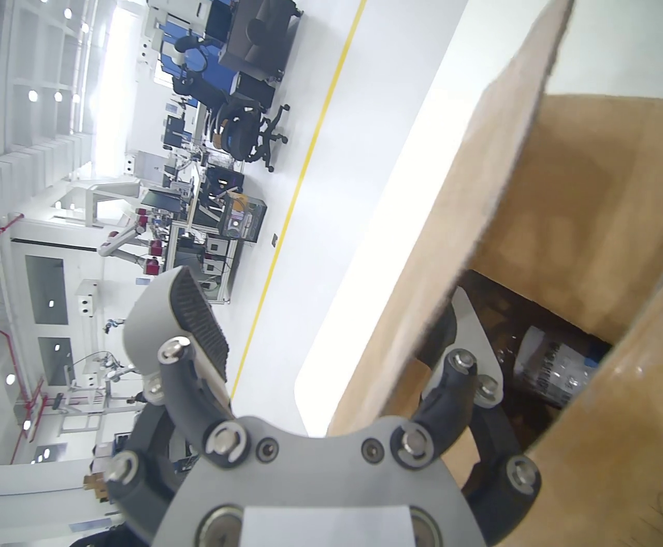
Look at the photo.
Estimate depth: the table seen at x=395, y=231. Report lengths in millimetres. 424 millimetres
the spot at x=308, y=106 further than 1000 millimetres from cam yes
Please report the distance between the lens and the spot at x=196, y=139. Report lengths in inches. 180.3 inches
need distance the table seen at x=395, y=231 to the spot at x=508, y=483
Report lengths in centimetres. 39.2 centimetres
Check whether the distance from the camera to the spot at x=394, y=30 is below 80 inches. yes
